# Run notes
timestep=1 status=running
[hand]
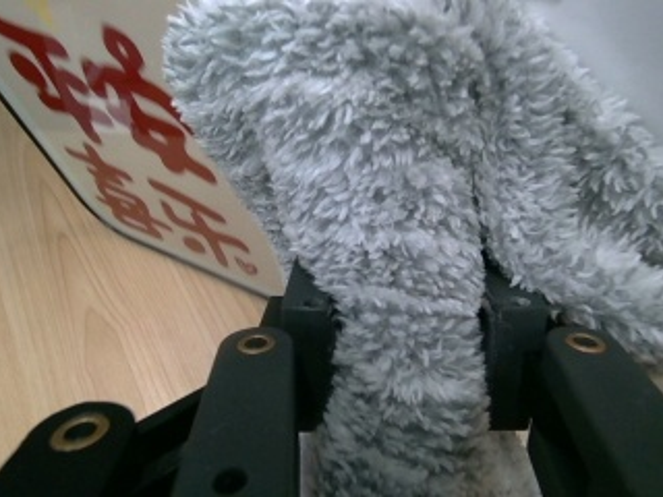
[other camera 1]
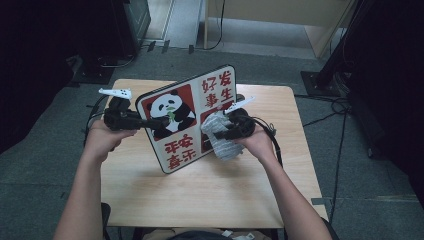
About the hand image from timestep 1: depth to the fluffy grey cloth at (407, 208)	3.0 inches
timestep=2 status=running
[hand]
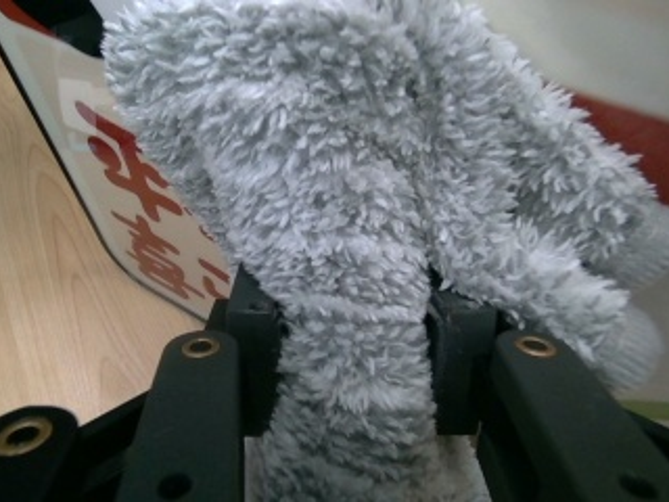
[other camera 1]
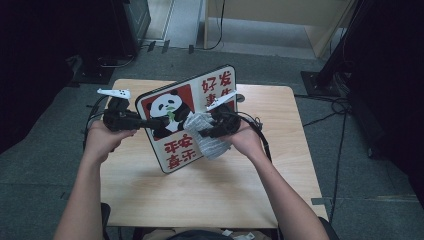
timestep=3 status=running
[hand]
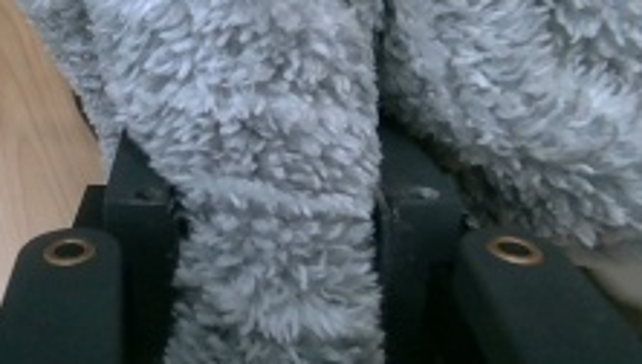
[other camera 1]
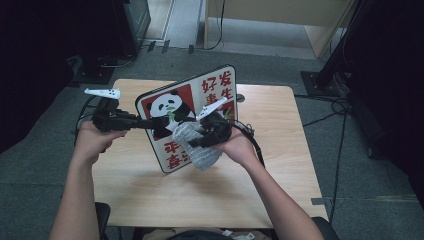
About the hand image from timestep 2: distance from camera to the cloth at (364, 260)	3.1 inches
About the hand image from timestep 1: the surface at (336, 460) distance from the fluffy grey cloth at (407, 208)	1.8 inches
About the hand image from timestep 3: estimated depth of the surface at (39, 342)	2.2 inches
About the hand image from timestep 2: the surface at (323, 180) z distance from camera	3.0 inches
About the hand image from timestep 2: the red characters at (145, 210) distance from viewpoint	7.3 inches
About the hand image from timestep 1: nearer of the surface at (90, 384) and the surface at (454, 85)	the surface at (454, 85)
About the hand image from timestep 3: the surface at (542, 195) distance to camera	3.6 inches
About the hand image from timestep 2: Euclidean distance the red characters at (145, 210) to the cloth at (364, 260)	5.4 inches
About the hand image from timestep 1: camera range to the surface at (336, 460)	3.1 inches
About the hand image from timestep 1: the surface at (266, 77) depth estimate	3.1 inches
